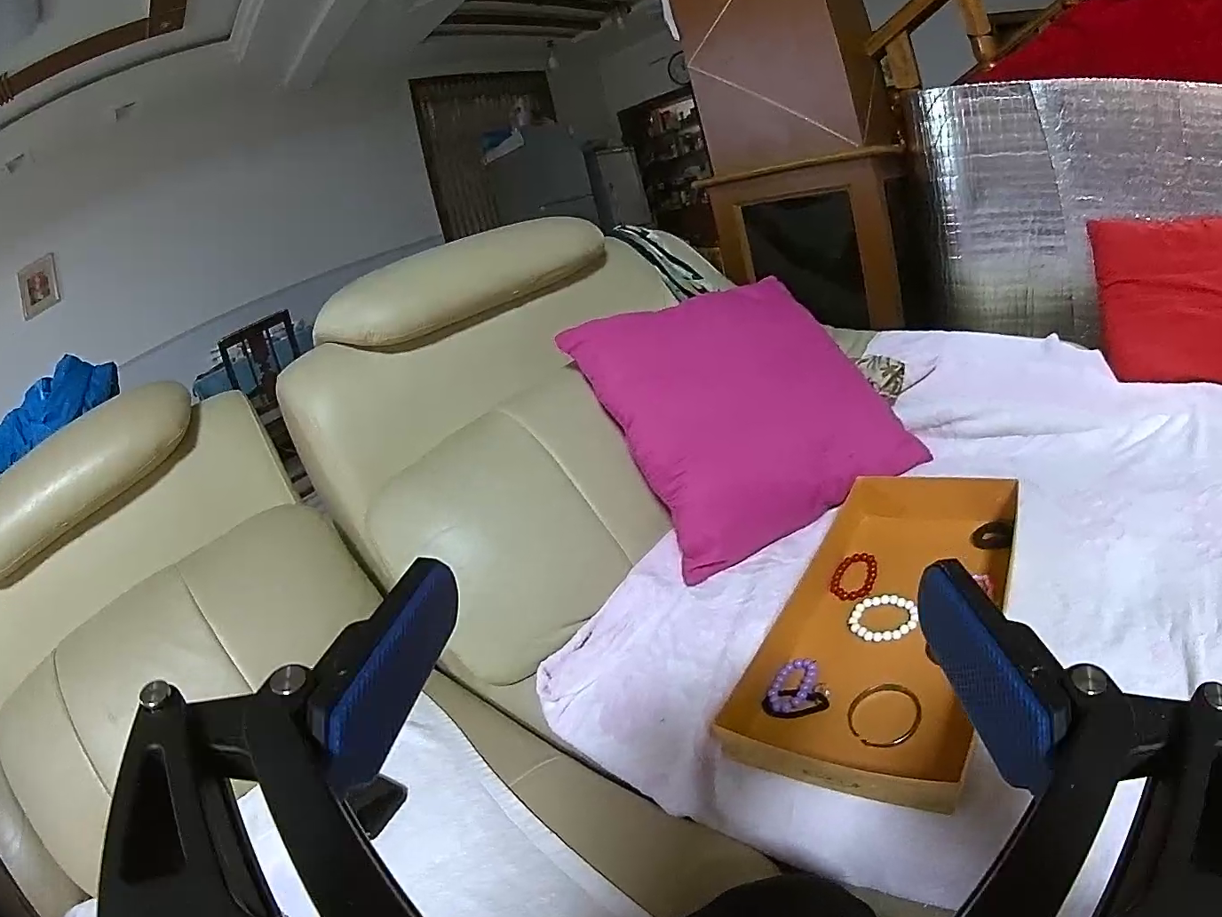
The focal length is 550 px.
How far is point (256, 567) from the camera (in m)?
0.515
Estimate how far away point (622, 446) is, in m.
0.707
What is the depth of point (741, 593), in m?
0.587
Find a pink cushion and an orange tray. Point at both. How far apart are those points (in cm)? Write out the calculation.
Pink cushion: pixel (750, 424), depth ≈ 66.5 cm
Orange tray: pixel (913, 524), depth ≈ 60.1 cm
Difference in the image plane ≈ 22.6 cm
Depth difference = 66.5 − 60.1 = 6.4 cm
Total distance = √(difference in the image plane² + depth difference²) = √(22.6² + 6.4²) = 23.5 cm
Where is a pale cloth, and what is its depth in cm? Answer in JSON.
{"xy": [1135, 584], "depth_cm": 38.7}
